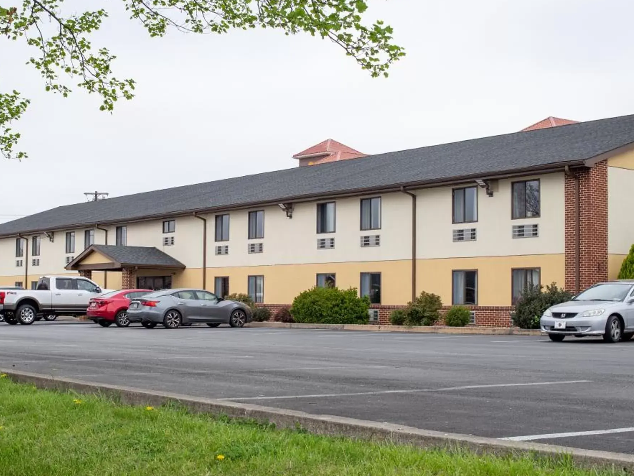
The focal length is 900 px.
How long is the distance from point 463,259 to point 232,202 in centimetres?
1448

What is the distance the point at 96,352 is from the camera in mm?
16517

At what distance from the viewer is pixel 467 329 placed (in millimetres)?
30166

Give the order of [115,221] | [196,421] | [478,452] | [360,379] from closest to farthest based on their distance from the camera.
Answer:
[478,452], [196,421], [360,379], [115,221]

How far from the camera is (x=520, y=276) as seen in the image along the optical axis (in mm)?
31955

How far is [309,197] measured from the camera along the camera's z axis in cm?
3963

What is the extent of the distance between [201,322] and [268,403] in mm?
26139

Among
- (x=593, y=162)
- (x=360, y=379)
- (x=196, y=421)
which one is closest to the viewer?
(x=196, y=421)

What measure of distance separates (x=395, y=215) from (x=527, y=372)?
79.6 ft

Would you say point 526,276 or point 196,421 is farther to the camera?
point 526,276

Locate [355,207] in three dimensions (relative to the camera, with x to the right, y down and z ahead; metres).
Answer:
(1.61, -1.27, 38.18)

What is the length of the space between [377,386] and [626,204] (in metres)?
23.3

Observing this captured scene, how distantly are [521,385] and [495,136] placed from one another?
3133 centimetres

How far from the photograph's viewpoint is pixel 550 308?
2303 centimetres

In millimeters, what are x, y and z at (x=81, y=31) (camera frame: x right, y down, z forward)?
(-3868, -3391, 14693)

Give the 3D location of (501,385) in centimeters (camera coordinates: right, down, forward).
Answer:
(211, 170, 1049)

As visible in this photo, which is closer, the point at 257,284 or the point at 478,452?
the point at 478,452

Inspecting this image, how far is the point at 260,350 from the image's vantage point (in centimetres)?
1807

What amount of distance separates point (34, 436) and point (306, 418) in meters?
1.99

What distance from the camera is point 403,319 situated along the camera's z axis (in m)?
33.8

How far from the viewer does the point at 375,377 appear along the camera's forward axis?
11.5 metres

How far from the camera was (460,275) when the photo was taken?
33801 mm

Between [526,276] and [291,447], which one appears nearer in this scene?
[291,447]
